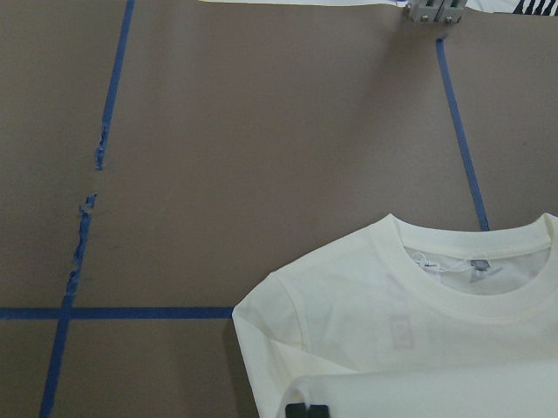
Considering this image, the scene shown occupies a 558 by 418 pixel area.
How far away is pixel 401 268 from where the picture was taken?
0.387 meters

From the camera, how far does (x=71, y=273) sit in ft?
1.223

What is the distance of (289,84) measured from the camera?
0.480m

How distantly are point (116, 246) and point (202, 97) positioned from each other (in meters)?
0.195

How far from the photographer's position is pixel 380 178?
1.412 ft

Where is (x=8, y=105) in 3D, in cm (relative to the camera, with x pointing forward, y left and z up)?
(44.9, 30.2, 11.8)

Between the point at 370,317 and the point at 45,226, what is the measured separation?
1.045 ft

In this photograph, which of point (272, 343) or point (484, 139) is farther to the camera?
point (484, 139)

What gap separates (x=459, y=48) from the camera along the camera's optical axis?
0.519 metres

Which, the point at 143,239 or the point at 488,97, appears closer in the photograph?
the point at 143,239

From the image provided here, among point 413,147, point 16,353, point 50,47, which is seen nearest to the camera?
point 16,353

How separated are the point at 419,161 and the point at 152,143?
0.290m

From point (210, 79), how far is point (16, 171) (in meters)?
0.230

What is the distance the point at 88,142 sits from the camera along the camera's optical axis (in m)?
0.433

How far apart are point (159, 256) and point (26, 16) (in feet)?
1.232

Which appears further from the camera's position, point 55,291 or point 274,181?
point 274,181

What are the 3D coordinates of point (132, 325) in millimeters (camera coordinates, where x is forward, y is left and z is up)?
(355, 128, -100)

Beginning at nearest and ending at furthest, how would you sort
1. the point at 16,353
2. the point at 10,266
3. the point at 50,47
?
1. the point at 16,353
2. the point at 10,266
3. the point at 50,47

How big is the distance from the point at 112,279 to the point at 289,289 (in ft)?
0.530

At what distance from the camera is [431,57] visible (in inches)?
20.04

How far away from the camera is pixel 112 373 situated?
33.7 centimetres

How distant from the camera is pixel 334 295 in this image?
372 millimetres

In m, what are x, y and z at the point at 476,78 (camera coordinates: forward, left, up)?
(0.498, -0.242, 0.163)
